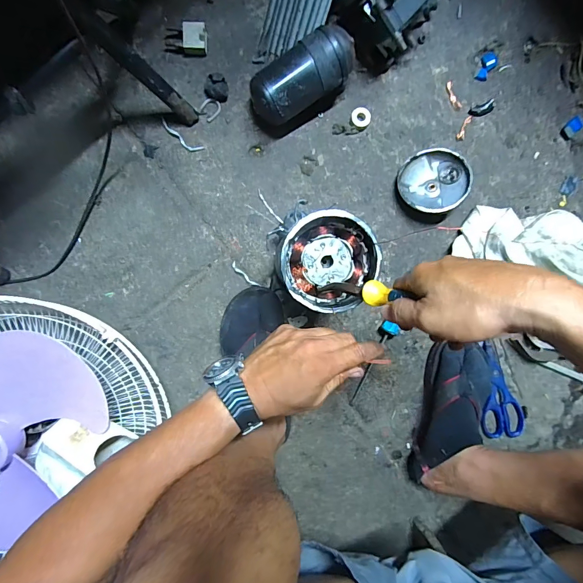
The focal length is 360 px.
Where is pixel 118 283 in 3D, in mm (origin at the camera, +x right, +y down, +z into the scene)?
(-295, -13, 601)

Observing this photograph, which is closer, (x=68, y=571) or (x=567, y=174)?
(x=68, y=571)

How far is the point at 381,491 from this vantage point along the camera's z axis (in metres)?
0.646

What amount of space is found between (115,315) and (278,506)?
445mm

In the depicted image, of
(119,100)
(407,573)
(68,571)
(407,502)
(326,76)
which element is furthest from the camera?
(407,502)

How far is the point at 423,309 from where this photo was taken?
292 millimetres

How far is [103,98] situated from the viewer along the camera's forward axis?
1.879ft

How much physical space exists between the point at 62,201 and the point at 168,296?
0.234 meters

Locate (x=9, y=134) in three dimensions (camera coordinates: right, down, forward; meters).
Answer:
(-0.463, -0.259, 0.574)

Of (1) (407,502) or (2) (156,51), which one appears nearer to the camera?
(2) (156,51)

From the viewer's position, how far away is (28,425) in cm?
52.2

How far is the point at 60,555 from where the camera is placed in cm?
27.6

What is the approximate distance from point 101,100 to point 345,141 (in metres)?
0.405

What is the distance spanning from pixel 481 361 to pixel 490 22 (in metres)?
0.563

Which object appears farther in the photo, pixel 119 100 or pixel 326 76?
pixel 119 100

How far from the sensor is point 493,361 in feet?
2.033

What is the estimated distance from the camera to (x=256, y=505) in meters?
0.284

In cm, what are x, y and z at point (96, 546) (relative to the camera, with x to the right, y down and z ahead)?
(-15.5, 20.2, 28.0)

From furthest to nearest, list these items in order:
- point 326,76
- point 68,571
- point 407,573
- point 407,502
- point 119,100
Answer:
point 407,502, point 119,100, point 326,76, point 407,573, point 68,571

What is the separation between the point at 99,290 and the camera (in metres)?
0.601

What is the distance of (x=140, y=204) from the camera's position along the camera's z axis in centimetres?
58.9

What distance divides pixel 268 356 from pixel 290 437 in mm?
327

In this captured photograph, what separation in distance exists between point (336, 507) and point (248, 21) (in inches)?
33.10
